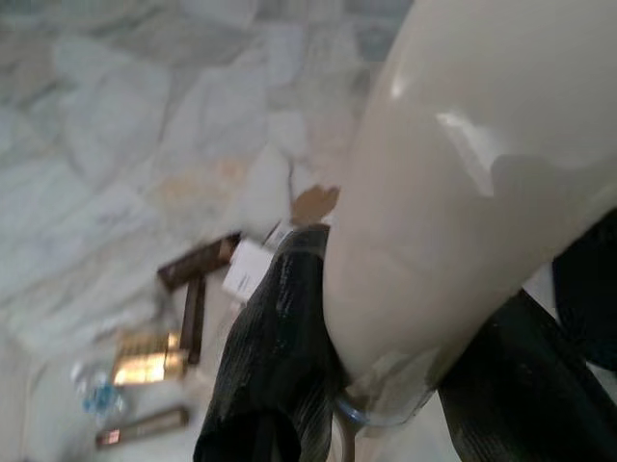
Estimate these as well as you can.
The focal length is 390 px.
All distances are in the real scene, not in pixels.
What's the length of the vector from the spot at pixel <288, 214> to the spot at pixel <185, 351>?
38.1 cm

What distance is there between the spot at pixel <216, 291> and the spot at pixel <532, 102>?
85.0 cm

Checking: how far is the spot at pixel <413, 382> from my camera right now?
6.4 cm

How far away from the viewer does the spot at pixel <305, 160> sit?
103.3 cm

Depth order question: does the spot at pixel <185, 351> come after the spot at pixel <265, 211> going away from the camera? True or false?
false

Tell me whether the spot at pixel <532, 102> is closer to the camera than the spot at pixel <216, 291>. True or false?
true

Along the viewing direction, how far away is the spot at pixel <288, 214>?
94.6 cm

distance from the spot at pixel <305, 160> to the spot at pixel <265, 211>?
18.7 cm

